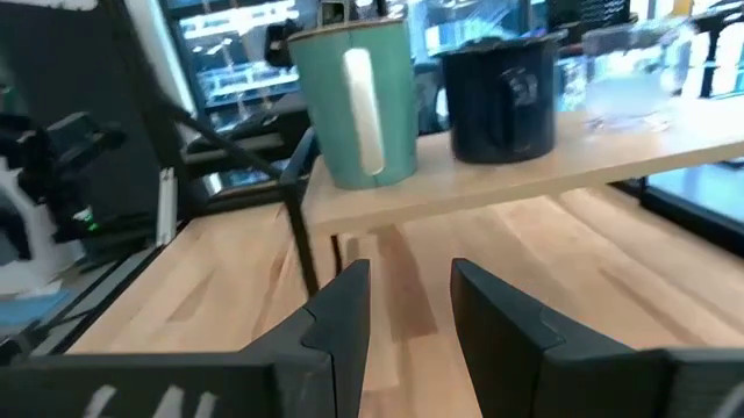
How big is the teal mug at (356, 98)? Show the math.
Actual size ≈ 11.7 cm
Edge pixels: (346, 24), (369, 187)
Size in the image = √((369 − 346)² + (187 − 24)²) = 165 px
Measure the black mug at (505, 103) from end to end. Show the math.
Actual size ≈ 8.8 cm
Edge pixels: (501, 39), (510, 161)
Size in the image = √((510 − 501)² + (161 − 39)²) = 122 px
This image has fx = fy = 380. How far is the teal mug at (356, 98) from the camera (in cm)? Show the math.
Distance from the camera = focal length × actual size / size in the image = 380 × 11.7 / 165 = 26.9 cm
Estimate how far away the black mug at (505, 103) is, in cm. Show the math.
Distance from the camera = focal length × actual size / size in the image = 380 × 8.8 / 122 = 27.4 cm
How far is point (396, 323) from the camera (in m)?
0.367
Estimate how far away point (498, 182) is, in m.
0.265
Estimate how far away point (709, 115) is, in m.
0.326
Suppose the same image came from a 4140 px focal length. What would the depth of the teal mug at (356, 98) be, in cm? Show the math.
Distance from the camera = focal length × actual size / size in the image = 4140 × 11.7 / 165 = 293.6 cm
